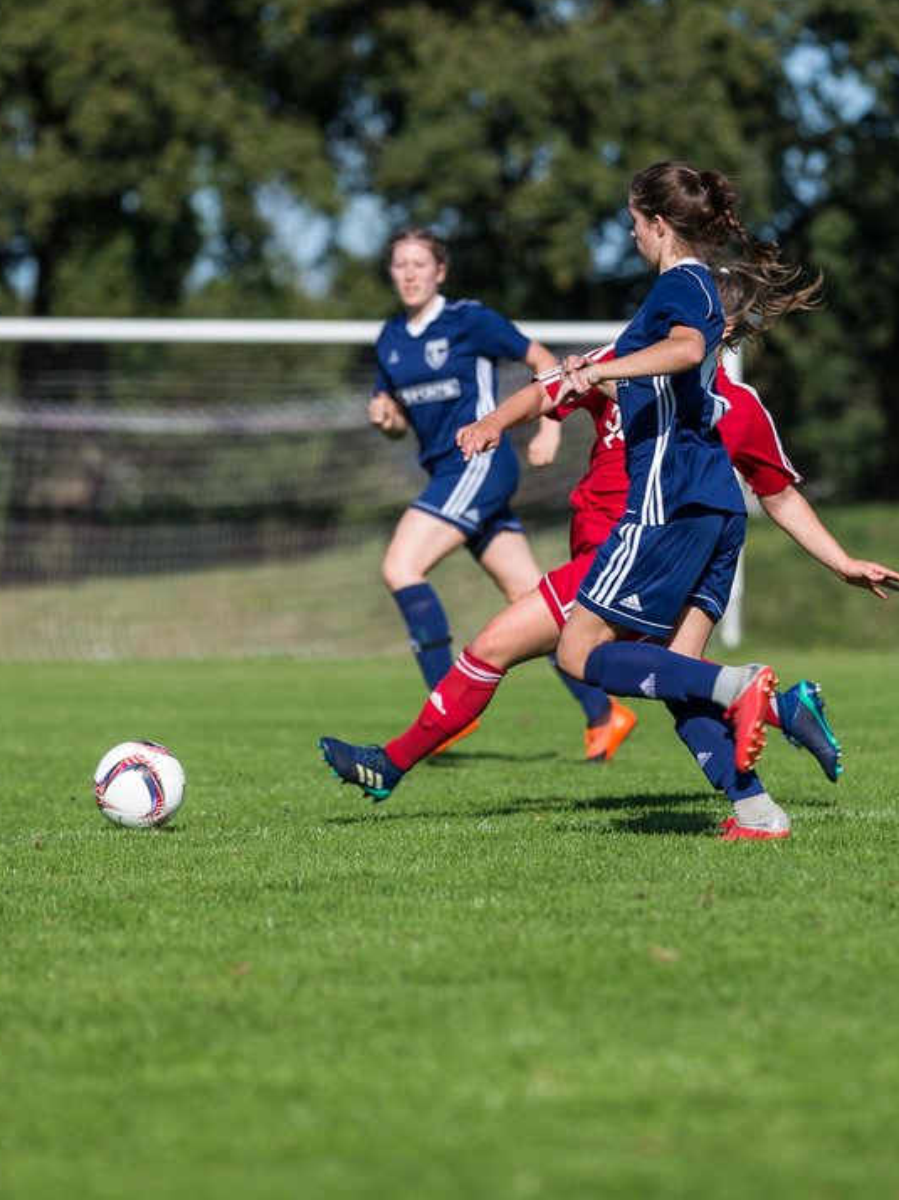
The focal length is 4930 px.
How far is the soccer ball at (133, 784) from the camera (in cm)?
1603.1
